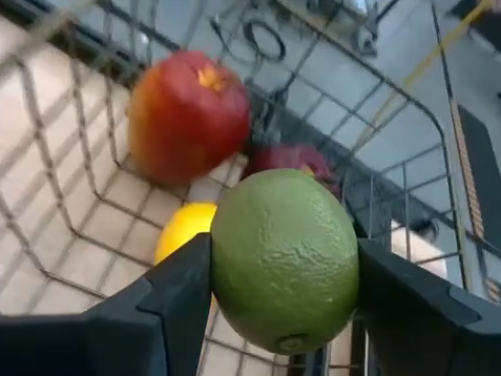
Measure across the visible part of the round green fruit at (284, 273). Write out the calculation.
Actual size ≈ 5.4 cm
Edges: (282, 168), (286, 354)
Size in the image = √((286 − 282)² + (354 − 168)²) = 186 px
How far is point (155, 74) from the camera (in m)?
0.196
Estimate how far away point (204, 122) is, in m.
0.197
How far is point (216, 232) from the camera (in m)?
0.100
